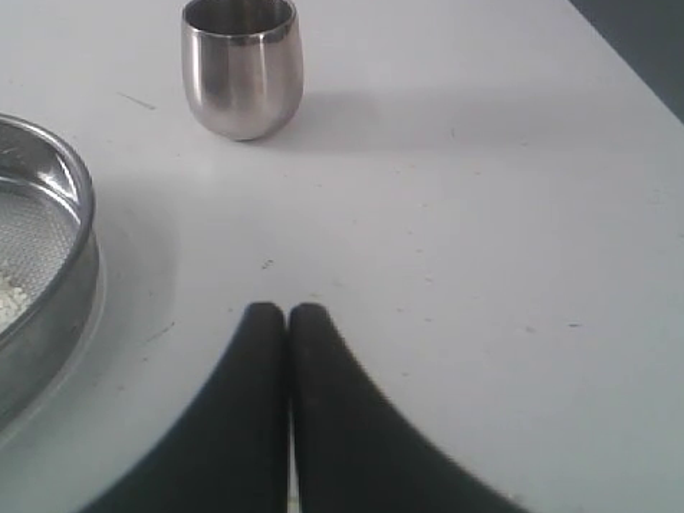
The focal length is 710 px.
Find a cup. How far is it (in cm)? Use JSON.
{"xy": [243, 63], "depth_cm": 39.7}
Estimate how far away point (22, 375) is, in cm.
27.8
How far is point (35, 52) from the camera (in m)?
0.547
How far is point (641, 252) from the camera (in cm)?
35.3
